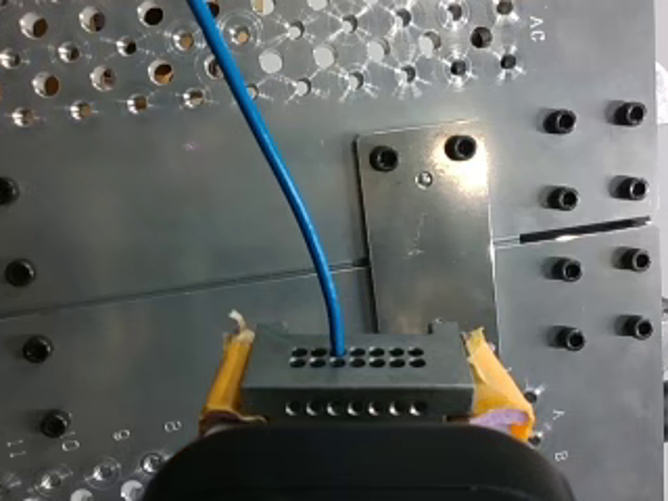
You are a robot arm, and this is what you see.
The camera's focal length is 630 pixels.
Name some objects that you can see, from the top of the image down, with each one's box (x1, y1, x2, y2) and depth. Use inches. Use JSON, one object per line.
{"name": "black bolt", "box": [614, 102, 647, 127], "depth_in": 9.8}
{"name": "black bolt", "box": [543, 109, 576, 136], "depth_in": 9.8}
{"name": "black bolt", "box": [445, 136, 478, 161], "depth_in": 9.4}
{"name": "black bolt", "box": [369, 146, 399, 171], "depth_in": 9.4}
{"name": "black bolt", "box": [616, 177, 649, 200], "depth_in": 10.1}
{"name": "black bolt", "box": [547, 186, 580, 211], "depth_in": 10.1}
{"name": "rectangular metal plate", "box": [497, 225, 664, 501], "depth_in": 10.9}
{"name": "black bolt", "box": [618, 248, 651, 273], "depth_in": 10.4}
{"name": "black bolt", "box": [4, 259, 38, 288], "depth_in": 9.2}
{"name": "black bolt", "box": [551, 259, 582, 282], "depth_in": 10.3}
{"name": "black bolt", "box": [622, 315, 655, 340], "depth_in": 10.5}
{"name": "black bolt", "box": [557, 328, 587, 351], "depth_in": 10.5}
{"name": "black bolt", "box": [23, 336, 54, 363], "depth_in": 9.4}
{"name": "black bolt", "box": [40, 409, 71, 438], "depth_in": 9.7}

